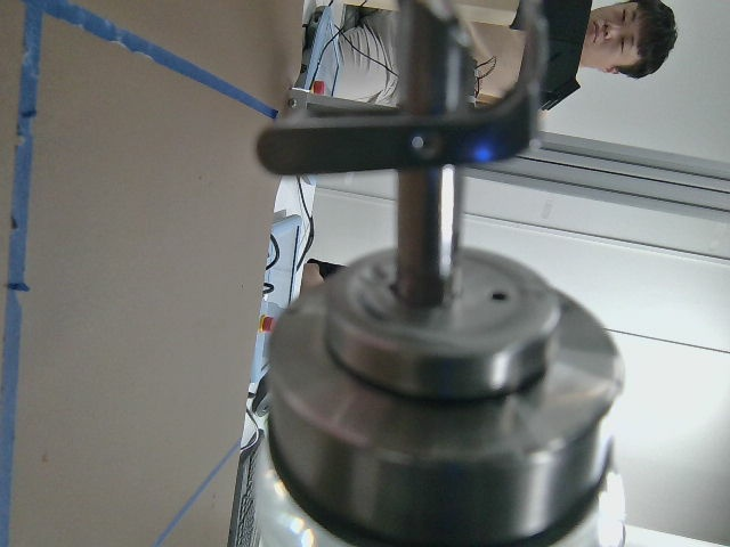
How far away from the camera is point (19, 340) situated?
25.3 cm

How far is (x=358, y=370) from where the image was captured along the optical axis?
0.405 feet

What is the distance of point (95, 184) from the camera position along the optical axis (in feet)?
0.944

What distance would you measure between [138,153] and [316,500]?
0.271 meters

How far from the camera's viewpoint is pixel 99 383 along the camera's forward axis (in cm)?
32.9

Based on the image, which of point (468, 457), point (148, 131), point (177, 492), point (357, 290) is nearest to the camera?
point (468, 457)

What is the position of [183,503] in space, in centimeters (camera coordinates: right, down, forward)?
(-18.0, 22.7, 51.6)

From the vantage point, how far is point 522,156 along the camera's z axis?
0.564 metres

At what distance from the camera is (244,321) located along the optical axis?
60.6 centimetres

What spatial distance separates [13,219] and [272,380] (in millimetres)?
177

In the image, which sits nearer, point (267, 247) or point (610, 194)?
point (610, 194)

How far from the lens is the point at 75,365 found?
0.301m

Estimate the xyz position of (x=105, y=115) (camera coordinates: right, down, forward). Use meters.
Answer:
(-0.141, -0.084, 0.285)

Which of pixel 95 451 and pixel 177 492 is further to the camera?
pixel 177 492

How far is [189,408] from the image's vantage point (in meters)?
0.487

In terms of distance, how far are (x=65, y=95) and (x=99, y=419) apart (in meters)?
0.200

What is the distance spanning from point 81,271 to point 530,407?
0.260m

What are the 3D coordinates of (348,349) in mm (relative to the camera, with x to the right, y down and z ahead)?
(-4, 18, 125)

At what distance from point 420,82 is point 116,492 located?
38.1 centimetres

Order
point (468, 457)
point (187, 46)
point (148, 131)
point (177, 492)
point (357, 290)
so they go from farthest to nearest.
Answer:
point (177, 492), point (187, 46), point (148, 131), point (357, 290), point (468, 457)

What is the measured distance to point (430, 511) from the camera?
4.32 inches

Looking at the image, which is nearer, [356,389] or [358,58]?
[356,389]

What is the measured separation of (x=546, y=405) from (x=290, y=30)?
1.777 ft
